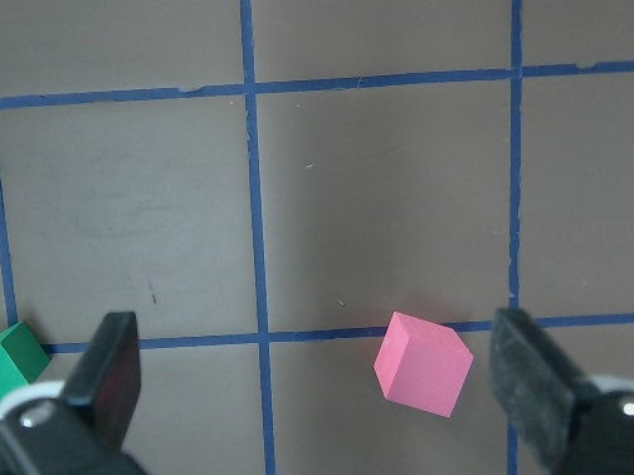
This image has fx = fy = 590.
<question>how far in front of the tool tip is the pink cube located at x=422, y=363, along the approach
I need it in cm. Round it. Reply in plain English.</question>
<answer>Close to 31 centimetres.</answer>
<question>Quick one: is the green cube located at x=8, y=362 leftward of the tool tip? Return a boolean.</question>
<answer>True</answer>
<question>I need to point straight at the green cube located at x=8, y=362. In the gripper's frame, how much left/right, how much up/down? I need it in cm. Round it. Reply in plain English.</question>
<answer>The gripper should go 25 centimetres left and 19 centimetres down.</answer>
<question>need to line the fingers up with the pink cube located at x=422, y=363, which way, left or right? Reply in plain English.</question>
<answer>From what I can see, right.</answer>
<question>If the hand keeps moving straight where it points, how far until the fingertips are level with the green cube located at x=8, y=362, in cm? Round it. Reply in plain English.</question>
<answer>That'd be 32 centimetres.</answer>
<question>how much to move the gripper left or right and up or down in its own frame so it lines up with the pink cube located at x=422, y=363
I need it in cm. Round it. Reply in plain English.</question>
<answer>The sideways and vertical offset from the gripper's axis to the pink cube located at x=422, y=363 is 11 centimetres right and 18 centimetres down.</answer>
